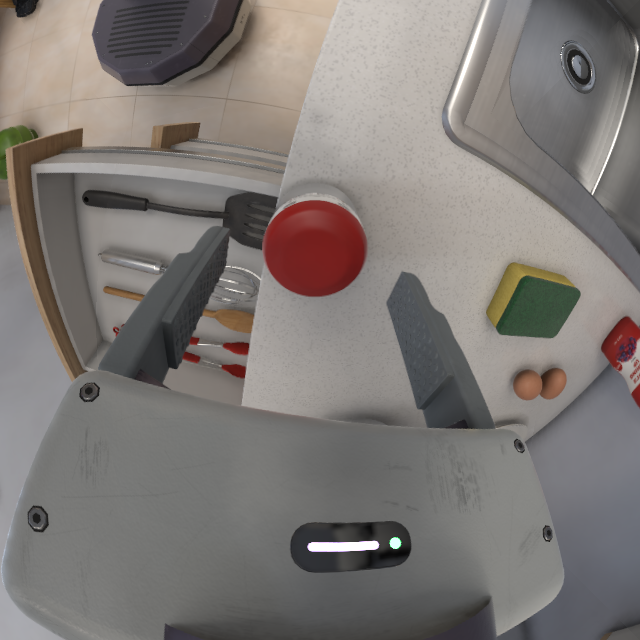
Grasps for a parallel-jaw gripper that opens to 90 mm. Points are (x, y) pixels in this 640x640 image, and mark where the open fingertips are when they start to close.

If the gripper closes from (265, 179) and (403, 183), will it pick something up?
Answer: No

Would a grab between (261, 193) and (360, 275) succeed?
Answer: Yes

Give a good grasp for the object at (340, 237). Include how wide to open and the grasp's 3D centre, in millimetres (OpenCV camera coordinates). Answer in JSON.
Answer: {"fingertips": [[250, 235], [379, 237]], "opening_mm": 83, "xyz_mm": [-3, -54, 177]}

